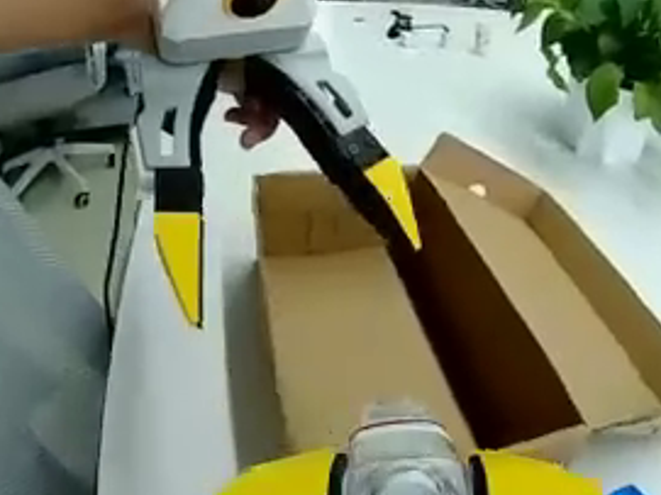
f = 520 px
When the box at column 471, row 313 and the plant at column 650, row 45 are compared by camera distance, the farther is the plant.
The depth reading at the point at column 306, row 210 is 46 cm.
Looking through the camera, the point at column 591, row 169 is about 67 cm away.
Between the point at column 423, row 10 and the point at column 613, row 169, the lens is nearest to the point at column 613, row 169.
